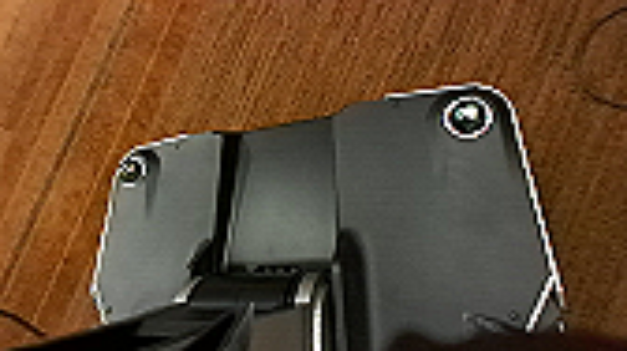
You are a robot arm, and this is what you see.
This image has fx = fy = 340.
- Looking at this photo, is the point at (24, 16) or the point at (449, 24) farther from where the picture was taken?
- the point at (24, 16)
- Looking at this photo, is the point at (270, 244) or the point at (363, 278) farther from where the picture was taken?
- the point at (270, 244)
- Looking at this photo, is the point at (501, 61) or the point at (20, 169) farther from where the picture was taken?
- the point at (20, 169)
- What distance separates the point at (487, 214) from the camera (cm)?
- 37.5 centimetres
